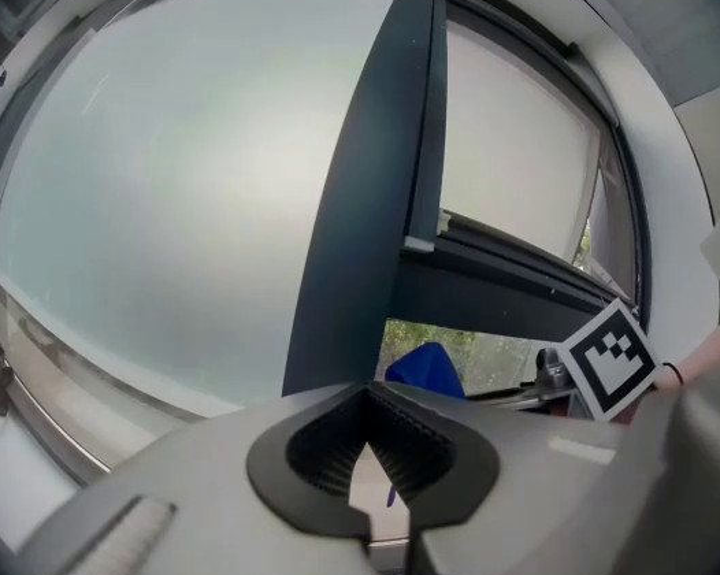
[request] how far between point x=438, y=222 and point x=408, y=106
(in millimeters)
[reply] 136 mm
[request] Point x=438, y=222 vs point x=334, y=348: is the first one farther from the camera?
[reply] Yes
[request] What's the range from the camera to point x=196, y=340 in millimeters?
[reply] 235 mm
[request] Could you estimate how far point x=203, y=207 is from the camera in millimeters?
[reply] 227 mm
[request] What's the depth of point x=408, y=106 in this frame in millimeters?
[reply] 178 mm
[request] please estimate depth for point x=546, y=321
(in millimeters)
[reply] 259 mm
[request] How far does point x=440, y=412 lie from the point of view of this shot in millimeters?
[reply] 71 mm
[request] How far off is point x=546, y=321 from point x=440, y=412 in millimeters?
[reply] 327 mm
